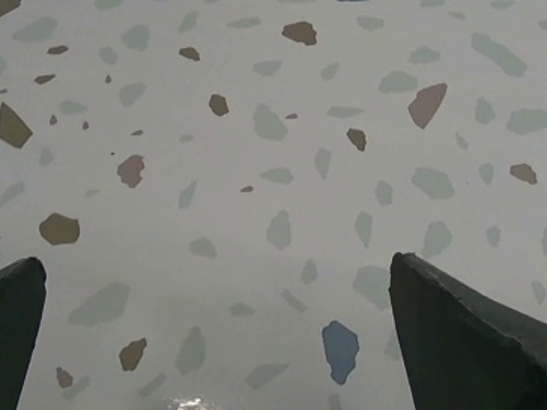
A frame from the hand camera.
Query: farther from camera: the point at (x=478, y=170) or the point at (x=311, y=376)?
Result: The point at (x=478, y=170).
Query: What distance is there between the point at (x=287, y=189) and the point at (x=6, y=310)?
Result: About 0.134m.
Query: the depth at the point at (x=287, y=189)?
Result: About 0.241m.
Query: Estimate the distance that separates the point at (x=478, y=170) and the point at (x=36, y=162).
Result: About 0.190m.
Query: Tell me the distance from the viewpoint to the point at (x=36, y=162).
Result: About 0.259m.
